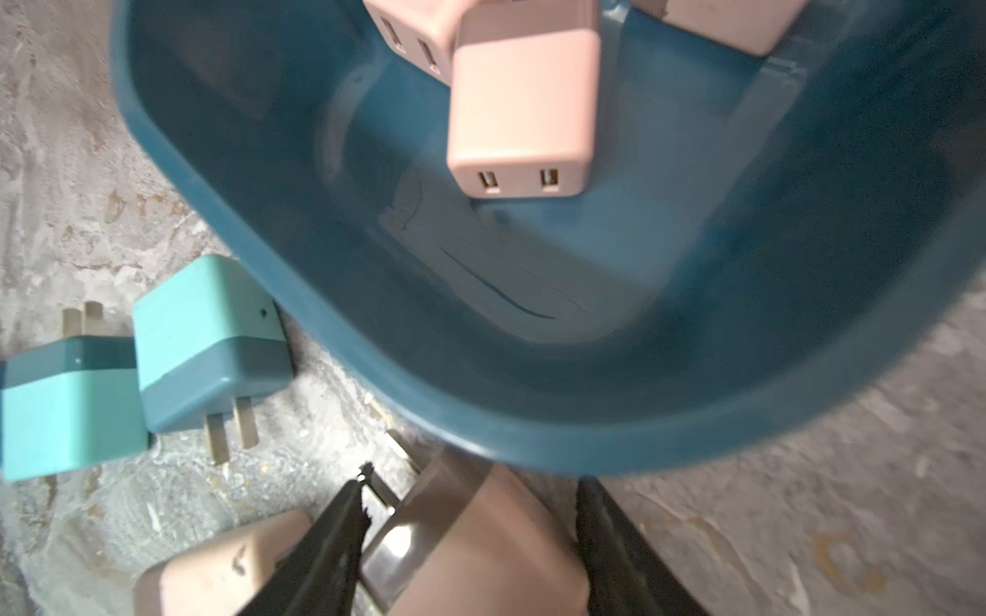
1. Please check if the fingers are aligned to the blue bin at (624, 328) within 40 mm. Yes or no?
No.
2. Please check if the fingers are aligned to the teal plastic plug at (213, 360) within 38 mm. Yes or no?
No.
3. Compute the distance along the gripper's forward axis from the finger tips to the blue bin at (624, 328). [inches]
1.0
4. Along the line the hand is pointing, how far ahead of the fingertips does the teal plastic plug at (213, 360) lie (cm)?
2.5
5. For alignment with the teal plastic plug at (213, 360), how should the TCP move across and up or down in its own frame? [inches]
3.2 to the left / 1.0 up
